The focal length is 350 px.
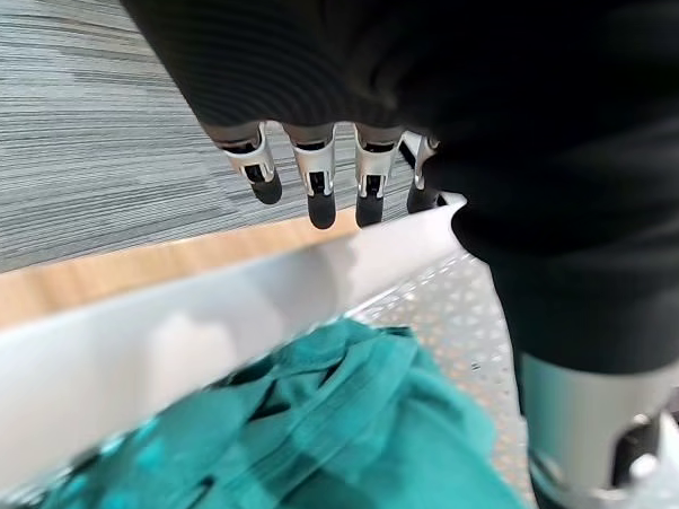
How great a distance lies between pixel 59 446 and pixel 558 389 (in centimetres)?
10.8

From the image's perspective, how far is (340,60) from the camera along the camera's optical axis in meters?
0.065

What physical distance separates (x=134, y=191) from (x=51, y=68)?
25.3 cm

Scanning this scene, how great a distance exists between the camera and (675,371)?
0.189 ft

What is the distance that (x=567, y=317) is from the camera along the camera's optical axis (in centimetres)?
6.0

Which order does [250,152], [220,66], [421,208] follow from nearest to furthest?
[220,66] → [250,152] → [421,208]

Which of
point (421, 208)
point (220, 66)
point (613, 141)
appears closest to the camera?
point (613, 141)

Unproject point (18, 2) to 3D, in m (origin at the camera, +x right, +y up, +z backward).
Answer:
(-0.559, 0.439, -0.636)

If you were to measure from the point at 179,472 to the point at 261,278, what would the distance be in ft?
0.251

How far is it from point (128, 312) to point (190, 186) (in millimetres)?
643

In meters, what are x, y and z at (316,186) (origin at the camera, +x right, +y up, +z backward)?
(-0.010, 0.031, -0.166)

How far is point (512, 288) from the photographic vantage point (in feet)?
0.212

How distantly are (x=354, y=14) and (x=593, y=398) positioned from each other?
0.079 metres

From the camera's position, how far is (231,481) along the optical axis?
0.425 feet

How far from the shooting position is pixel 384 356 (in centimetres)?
17.7

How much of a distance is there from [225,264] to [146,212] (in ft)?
1.670

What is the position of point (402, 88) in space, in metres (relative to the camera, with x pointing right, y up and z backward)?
(0.011, 0.028, -0.061)

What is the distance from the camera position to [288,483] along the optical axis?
0.143 meters

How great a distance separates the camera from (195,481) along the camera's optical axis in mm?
125

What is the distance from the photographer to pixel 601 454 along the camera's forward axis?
6.8 centimetres

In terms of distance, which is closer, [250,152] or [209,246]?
[250,152]

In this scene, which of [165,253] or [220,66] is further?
[165,253]
